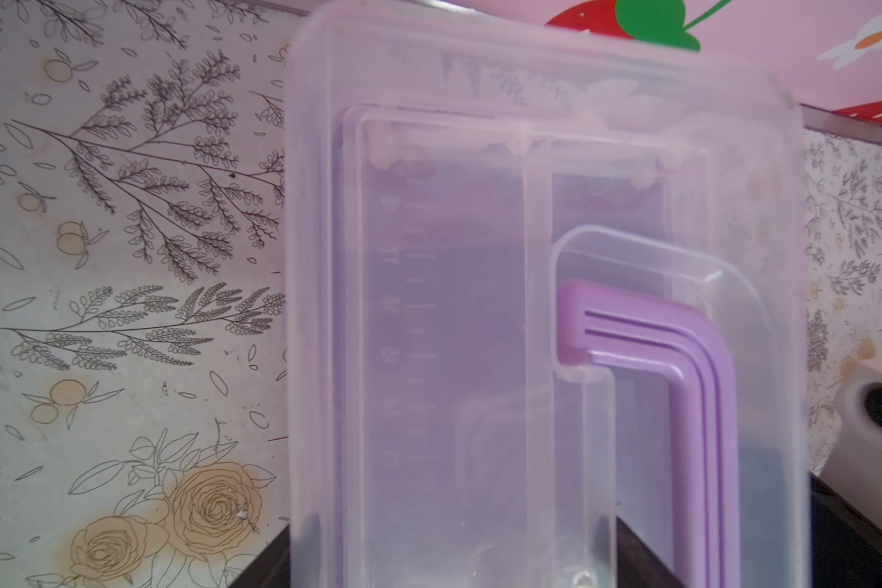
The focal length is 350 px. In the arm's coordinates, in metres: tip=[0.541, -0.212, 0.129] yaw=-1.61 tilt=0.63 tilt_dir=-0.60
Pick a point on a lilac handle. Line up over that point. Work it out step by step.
Lilac handle: at (669, 337)
Spot straight below the gripper: (380, 439)
Offset right in the image ≈ 0.057 m
Offset up in the image ≈ 0.049 m
Image right, in the arm's axes = (cos(yaw), sin(yaw)) = (cos(-1.61), sin(-1.61)) = (-0.039, -0.999)
Image up, in the arm's axes = (-sin(yaw), cos(yaw)) = (0.999, -0.039)
Move = offset right × image right + offset up × image up = 0.057 × (-0.039, -0.999) + 0.049 × (0.999, -0.039) = (0.047, -0.059) m
New position = tip + move = (0.541, -0.212) + (0.047, -0.059) = (0.588, -0.271) m
Length of the move = √(0.047² + (-0.059)²) = 0.075 m
Lined up before the move (within 0.02 m)? 0.075 ≥ 0.02, so no
